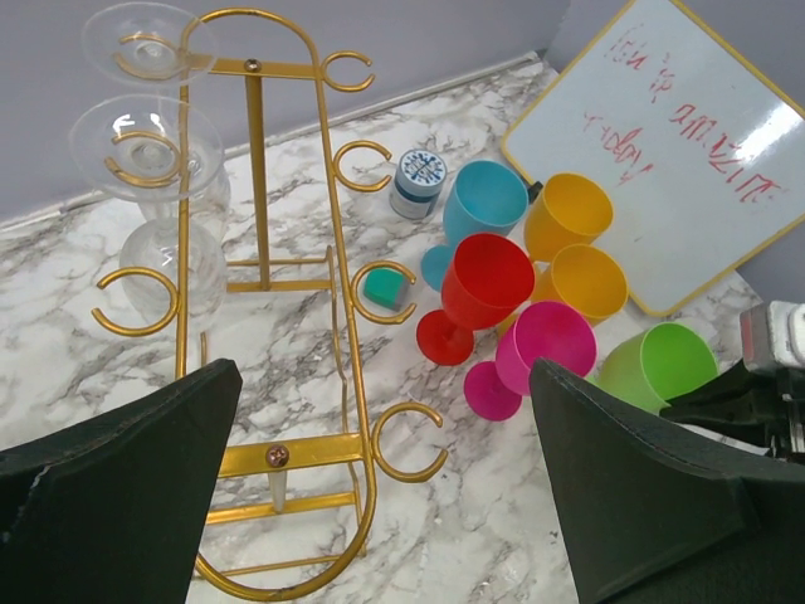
Q: Report the distance the rack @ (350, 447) lies ahead of the fingertips along the gripper's heading. Use meters. Answer in a sentence.
A: To be level with the rack, the gripper must still advance 0.011 metres.
Q: The marble, relative to the gripper: left side or right side? Answer in a sentence.
A: In the photo, the marble is found to the right of the gripper.
Q: Robot, how far forward along the gripper's pointing direction is the marble from your fingertips? Use meters. Answer in a sentence.
A: For the fingertips to be even with the marble, the arm must advance 0.070 metres.
Q: Should the hand be moved left or right to match up with the rack? Answer in a sentence.
A: Horizontally, the rack is offset from the gripper to the left.
